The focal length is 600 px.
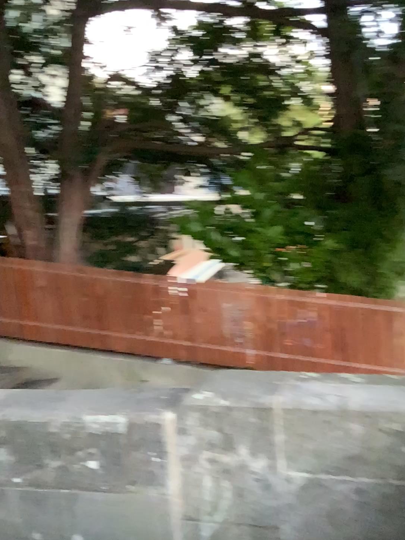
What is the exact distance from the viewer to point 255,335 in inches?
109

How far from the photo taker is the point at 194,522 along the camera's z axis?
96.4 inches

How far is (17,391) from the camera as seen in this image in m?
3.02

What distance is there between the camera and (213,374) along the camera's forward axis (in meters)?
2.73

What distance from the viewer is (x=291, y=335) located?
8.89ft

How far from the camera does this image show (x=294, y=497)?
7.56ft

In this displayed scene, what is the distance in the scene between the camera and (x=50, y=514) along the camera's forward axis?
2.63 meters

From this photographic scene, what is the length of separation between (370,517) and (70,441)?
128 cm

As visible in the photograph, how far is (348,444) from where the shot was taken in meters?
2.22

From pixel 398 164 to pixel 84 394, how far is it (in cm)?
241

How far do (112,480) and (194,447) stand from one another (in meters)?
0.42

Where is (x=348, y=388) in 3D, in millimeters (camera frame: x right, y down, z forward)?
(552, 450, 2260)

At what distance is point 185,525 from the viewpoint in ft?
8.08

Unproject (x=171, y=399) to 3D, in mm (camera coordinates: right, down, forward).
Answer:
(-130, 546, 2488)

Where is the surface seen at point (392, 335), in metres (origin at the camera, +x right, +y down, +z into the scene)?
(0.82, 0.28, 2.58)
